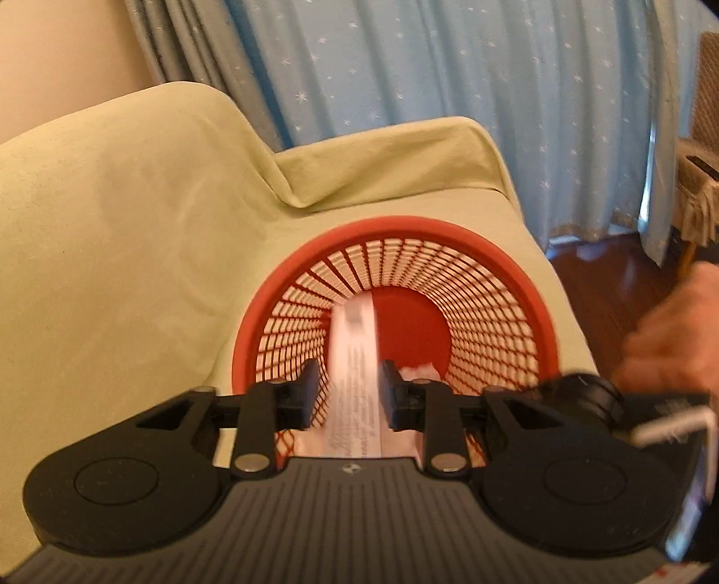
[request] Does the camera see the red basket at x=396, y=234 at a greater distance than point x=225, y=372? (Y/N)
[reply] N
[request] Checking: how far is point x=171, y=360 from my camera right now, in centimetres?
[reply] It's about 41.7 cm away.
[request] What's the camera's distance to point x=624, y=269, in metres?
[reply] It's 0.939 m away.
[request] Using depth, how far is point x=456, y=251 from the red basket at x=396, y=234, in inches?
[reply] Just about 1.5 in.
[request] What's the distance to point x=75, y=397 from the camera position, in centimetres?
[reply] The camera is 26.5 cm from point x=75, y=397.
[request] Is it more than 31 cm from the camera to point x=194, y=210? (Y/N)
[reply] Y
